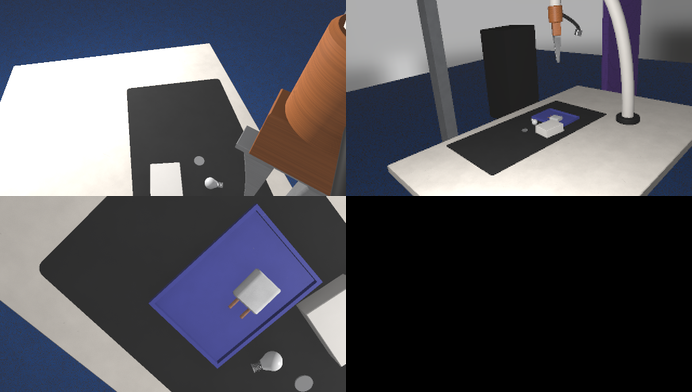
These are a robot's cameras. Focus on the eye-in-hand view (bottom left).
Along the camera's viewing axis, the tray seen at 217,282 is 33.8 centimetres out.
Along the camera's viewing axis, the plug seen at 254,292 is 32.4 centimetres out.
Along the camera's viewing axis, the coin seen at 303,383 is 37.9 centimetres out.
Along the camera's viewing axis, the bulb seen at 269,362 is 35.0 centimetres out.
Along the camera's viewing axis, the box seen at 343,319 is 31.8 centimetres out.
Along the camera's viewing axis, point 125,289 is 34.8 centimetres out.
